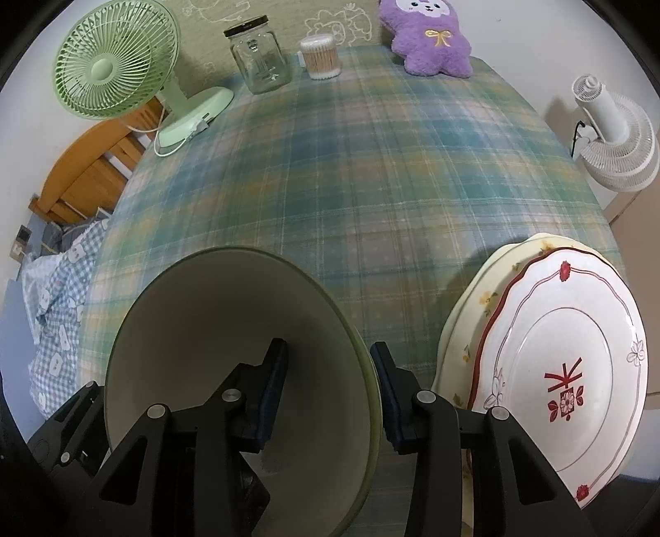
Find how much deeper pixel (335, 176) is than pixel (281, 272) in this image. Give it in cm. Approximately 13.1 cm.
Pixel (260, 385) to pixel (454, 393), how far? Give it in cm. Just about 9.1 cm.
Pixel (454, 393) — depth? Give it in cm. About 10.6 cm.
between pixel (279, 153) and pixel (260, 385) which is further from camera I'd go with pixel (279, 153).
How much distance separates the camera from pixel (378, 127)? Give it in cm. I'd estimate 24.2 cm.
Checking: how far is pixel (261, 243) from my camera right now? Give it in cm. It's roughly 21.3 cm from the lens.
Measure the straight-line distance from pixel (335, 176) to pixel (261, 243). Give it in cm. 9.3 cm
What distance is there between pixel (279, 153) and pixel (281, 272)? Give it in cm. 21.7 cm
